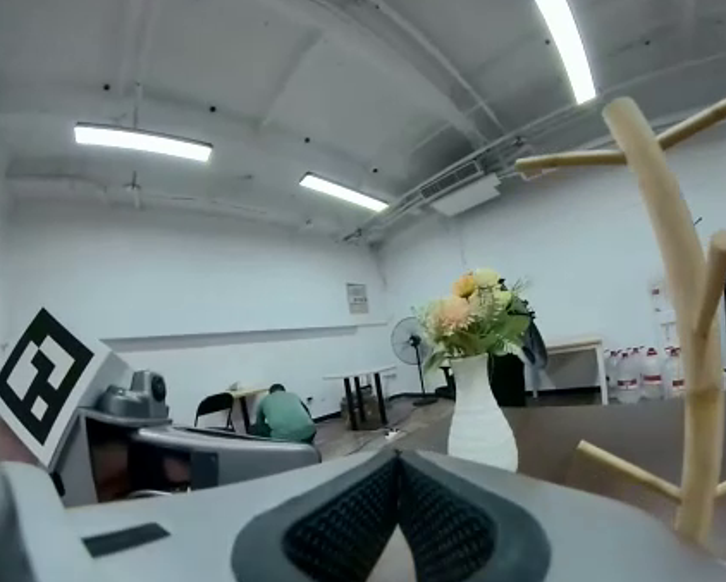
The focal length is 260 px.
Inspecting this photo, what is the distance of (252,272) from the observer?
351.0 cm

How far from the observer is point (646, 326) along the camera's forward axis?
1.749m

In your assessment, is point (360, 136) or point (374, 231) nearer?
point (360, 136)

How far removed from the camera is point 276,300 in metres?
3.627

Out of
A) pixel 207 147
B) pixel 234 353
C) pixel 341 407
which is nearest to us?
pixel 207 147

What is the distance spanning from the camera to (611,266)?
2.116 m

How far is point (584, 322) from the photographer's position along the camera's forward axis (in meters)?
2.310

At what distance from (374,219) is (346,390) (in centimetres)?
262.7

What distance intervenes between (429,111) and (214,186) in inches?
106.19

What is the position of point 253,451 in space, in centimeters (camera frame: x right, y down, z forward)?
(-6.2, 8.5, 12.3)

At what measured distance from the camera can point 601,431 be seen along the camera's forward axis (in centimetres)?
31.5

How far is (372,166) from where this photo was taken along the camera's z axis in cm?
334.1

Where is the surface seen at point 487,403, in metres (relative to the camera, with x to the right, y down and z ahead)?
(0.163, 0.148, 0.297)

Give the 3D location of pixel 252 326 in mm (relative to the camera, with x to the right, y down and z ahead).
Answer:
(-1468, 440, 3342)

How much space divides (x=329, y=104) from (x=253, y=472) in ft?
10.002

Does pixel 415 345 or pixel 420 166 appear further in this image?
pixel 415 345

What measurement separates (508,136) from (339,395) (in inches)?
159.26

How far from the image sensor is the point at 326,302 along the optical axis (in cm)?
411.4

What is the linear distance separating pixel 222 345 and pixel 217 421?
913mm

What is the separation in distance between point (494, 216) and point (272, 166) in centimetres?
297.7

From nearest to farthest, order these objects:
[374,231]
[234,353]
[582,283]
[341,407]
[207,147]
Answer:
[207,147] → [582,283] → [234,353] → [341,407] → [374,231]

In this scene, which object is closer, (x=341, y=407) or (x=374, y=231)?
(x=341, y=407)

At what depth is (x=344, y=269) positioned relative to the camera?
14.791 ft
